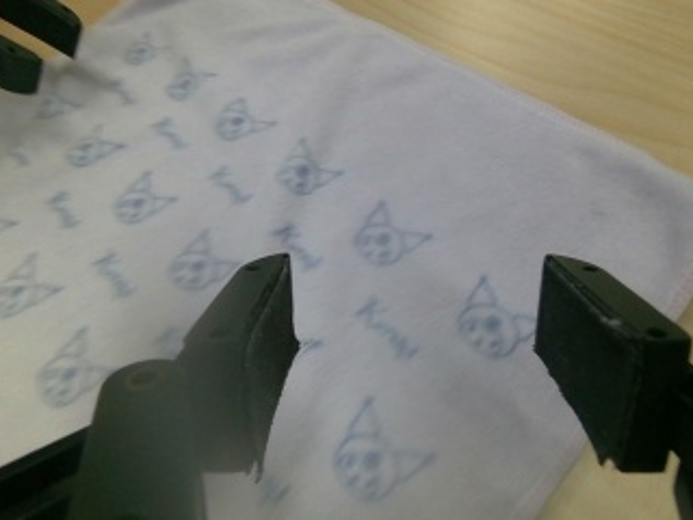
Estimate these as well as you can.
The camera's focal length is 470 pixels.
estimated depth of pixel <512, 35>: 24 cm
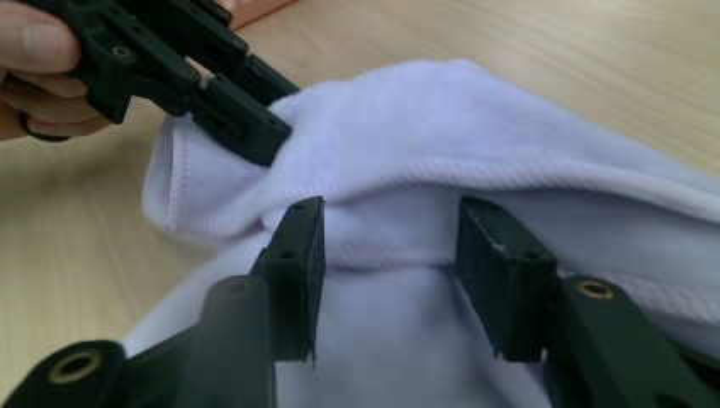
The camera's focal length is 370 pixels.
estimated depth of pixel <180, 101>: 15 cm
